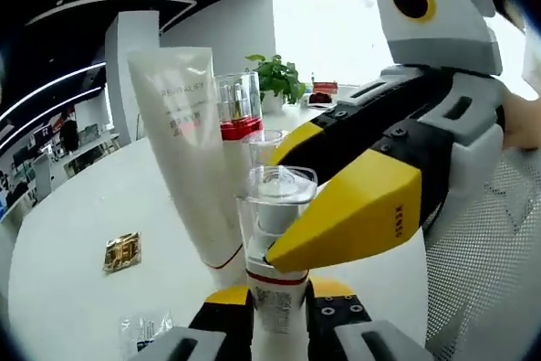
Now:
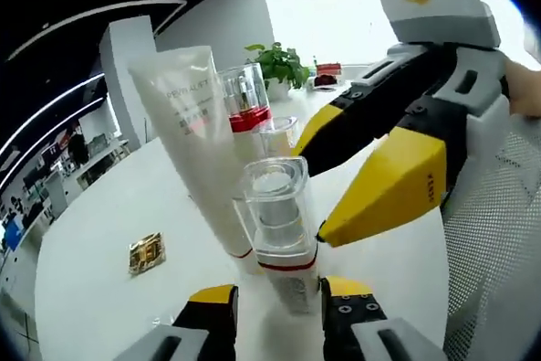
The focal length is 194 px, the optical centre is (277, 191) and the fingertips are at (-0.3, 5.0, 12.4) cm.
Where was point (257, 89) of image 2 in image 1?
[252, 99]
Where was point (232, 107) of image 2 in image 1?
[224, 114]
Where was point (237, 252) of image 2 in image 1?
[214, 263]
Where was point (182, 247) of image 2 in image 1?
[159, 250]
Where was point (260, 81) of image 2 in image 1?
[256, 92]
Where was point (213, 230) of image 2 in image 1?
[192, 238]
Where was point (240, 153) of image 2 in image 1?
[227, 162]
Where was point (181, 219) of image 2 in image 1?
[161, 222]
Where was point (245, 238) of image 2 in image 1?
[225, 248]
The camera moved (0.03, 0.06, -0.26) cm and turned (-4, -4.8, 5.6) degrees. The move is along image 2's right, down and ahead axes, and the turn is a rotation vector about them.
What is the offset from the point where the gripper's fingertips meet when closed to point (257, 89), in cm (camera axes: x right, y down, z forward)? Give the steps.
Match in image 1: (252, 99)
Lens distortion: too large to triangulate
Estimated depth ≈ 13.6 cm
Right of the camera ≈ -1.5 cm
Down from the camera ≈ -8.0 cm
From the fingertips = (right, down, depth) - fingertips = (-1.5, -8.0, 13.6) - (-0.3, 5.0, 12.4) = (-1.2, -13.0, 1.2) cm
Between the fingers? no
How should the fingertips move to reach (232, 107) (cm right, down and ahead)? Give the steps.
Match in image 1: (224, 114)
Lens distortion: small
Without the rotation = (224, 114) rotated by (4, 4.8, -5.6) degrees = (232, 105)
Shift in y = 105 - 107 = -2 px, too small to triangulate
Estimated depth ≈ 13.1 cm
Right of the camera ≈ -3.3 cm
Down from the camera ≈ -6.2 cm
From the fingertips = (right, down, depth) - fingertips = (-3.3, -6.2, 13.1) - (-0.3, 5.0, 12.4) = (-3.0, -11.2, 0.7) cm
Between the fingers? no
